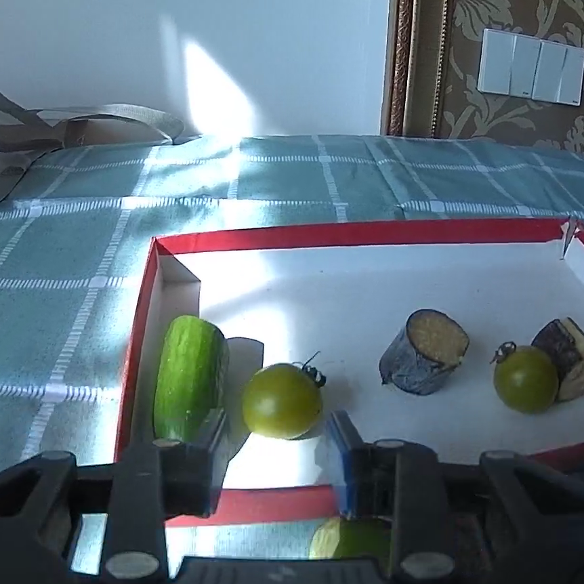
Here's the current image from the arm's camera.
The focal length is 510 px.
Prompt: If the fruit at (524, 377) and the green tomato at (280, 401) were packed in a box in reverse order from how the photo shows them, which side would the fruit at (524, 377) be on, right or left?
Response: Left.

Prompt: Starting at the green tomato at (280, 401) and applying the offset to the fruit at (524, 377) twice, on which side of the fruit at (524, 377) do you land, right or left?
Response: Right.

